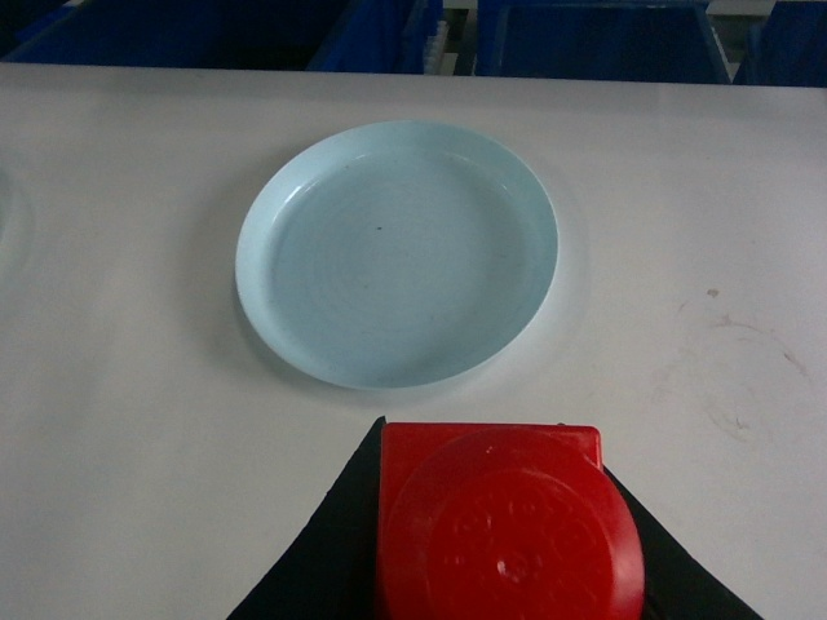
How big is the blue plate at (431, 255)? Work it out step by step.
Real span ≈ 18.0 cm
Edges: (237, 255), (556, 255)
Span in the image = 556 - 237 = 319 px
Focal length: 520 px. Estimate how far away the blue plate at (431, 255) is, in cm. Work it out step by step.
Distance = focal length * real span / span in the image = 520 * 18.0 / 319 = 29.3 cm
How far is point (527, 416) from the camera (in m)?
0.26
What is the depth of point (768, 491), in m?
0.24
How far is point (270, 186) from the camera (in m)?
0.32
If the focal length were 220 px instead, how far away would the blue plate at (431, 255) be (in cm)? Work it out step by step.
Distance = focal length * real span / span in the image = 220 * 18.0 / 319 = 12.4 cm
